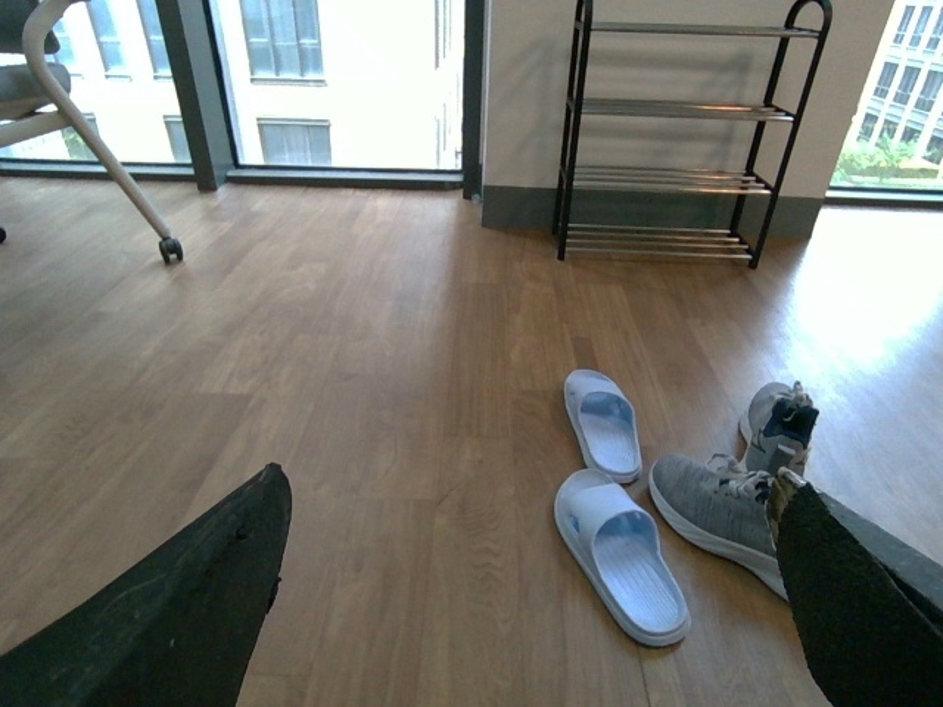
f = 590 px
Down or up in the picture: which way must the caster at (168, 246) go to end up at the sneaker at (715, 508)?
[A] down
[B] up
[A]

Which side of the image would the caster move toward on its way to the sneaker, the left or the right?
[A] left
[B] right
[B]

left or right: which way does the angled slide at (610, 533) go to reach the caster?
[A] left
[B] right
[A]

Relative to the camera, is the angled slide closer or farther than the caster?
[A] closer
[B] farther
[A]

